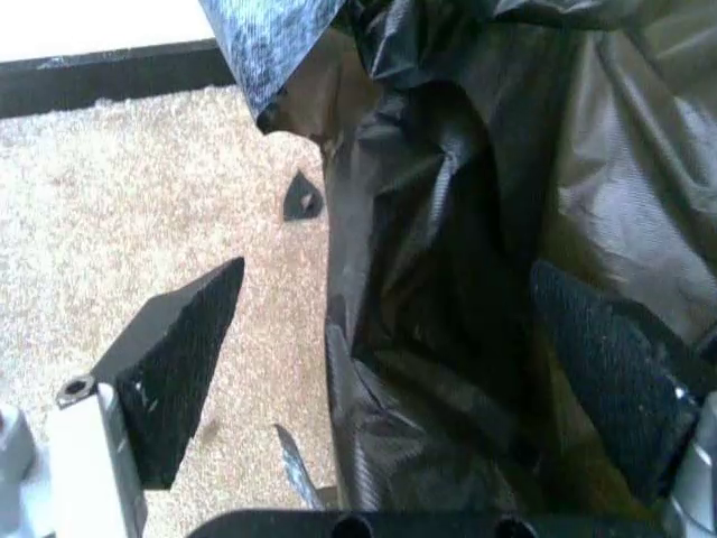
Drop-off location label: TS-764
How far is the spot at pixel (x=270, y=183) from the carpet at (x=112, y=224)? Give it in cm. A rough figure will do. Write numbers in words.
seventeen centimetres

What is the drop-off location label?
The drop-off location label is TS-764.

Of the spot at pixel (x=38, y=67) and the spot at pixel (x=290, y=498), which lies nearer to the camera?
the spot at pixel (x=290, y=498)

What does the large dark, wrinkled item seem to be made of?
Thin, shiny plastic

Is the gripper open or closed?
The gripper is open, with its two fingers wide apart.

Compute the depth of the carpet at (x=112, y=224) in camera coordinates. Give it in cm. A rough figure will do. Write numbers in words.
thirty-nine centimetres

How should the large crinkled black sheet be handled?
Grip a bunched fold and lift it gently so that it doesn't tear.

